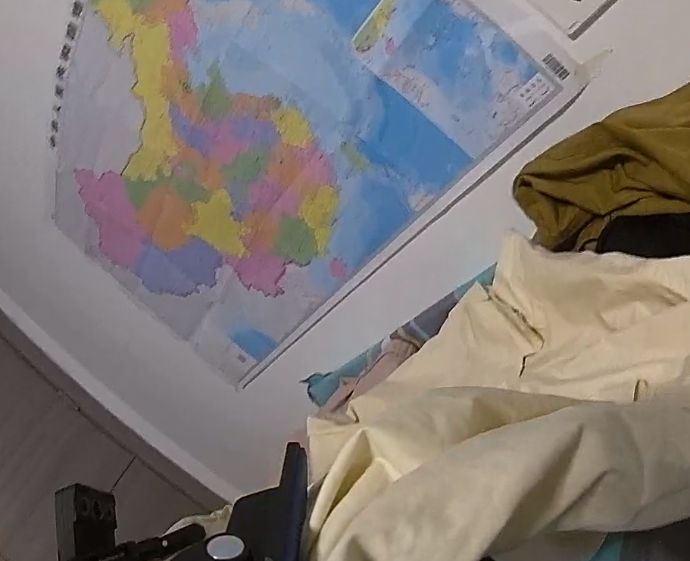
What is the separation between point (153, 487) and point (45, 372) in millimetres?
591

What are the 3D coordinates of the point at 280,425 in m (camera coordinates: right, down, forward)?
(-0.155, 0.348, 1.091)

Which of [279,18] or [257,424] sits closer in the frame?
[279,18]

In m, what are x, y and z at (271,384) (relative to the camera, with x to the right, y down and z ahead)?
(-0.158, 0.222, 0.988)

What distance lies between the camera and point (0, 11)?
2.015ft

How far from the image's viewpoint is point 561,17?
36.6 centimetres

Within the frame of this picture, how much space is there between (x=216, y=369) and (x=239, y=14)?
79.1 centimetres

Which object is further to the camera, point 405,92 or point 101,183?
point 101,183

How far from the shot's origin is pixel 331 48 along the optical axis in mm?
489

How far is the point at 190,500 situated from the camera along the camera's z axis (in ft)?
4.95

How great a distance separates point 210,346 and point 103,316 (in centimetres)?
39.8

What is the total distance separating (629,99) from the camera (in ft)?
1.25

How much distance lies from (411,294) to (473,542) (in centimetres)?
60.7

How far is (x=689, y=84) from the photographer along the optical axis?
1.072 ft

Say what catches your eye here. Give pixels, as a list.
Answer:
- cream jacket (589, 399)

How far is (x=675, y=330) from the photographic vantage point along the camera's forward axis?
23.9 cm

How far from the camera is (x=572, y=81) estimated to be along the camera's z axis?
40.2 cm
